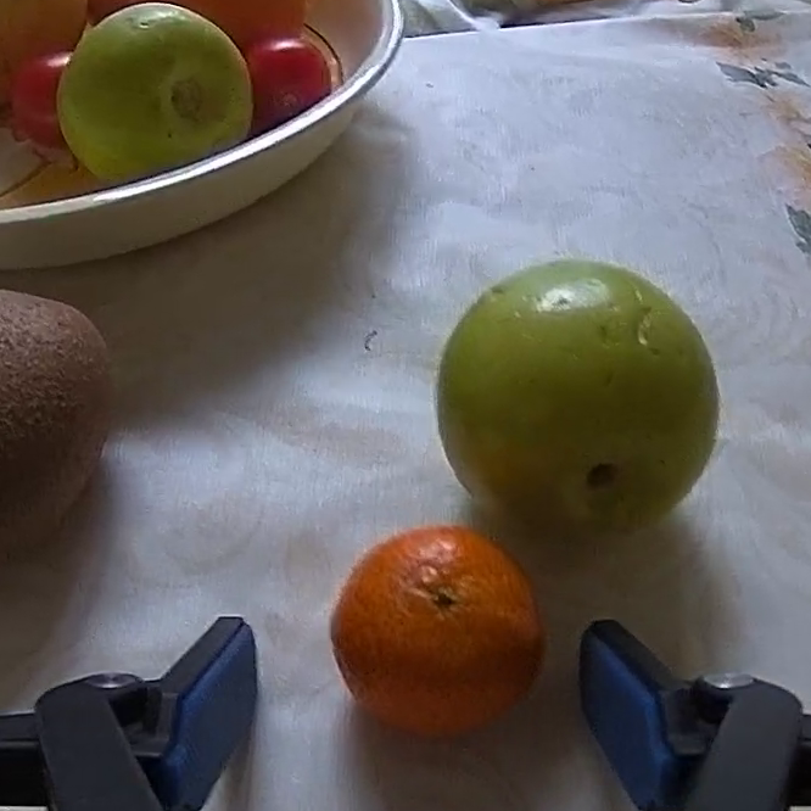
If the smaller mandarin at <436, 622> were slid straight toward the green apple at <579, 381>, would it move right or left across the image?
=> Right.
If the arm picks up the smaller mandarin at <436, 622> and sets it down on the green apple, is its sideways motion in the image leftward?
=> No.
